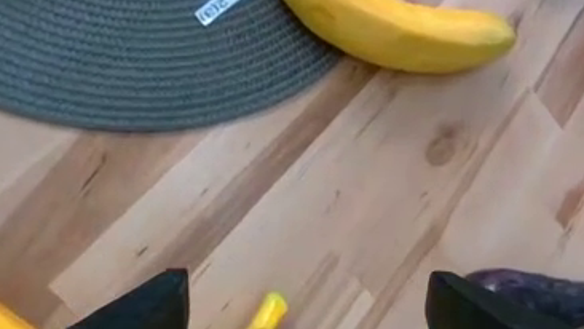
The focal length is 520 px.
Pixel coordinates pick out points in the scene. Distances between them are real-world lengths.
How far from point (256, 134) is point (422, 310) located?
142 millimetres

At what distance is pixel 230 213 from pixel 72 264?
81 millimetres

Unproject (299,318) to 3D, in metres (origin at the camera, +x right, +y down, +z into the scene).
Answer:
(0.004, 0.082, 0.270)

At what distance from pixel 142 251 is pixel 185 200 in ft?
0.11

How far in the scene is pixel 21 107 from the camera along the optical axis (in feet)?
0.77

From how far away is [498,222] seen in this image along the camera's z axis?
1.131ft

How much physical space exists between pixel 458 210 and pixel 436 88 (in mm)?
81

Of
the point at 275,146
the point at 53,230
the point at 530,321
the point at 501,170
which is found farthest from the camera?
the point at 501,170

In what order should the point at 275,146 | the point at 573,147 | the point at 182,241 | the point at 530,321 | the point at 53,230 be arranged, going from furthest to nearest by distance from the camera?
1. the point at 573,147
2. the point at 275,146
3. the point at 182,241
4. the point at 53,230
5. the point at 530,321

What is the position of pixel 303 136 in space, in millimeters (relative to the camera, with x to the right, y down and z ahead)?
(6, -15, 298)

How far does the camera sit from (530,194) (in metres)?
0.36

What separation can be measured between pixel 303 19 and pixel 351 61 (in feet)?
0.14

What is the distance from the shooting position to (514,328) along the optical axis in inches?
3.03

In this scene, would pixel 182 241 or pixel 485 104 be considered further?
pixel 485 104

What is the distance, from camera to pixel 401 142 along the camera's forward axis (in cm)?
32.7

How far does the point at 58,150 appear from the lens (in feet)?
0.79

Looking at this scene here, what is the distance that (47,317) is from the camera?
8.68 inches

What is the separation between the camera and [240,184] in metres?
0.27

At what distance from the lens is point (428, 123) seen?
1.113ft

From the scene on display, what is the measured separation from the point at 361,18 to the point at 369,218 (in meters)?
0.11

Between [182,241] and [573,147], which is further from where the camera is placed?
[573,147]

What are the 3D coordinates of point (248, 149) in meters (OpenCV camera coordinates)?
(-0.024, -0.008, 0.281)

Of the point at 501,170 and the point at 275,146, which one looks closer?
the point at 275,146
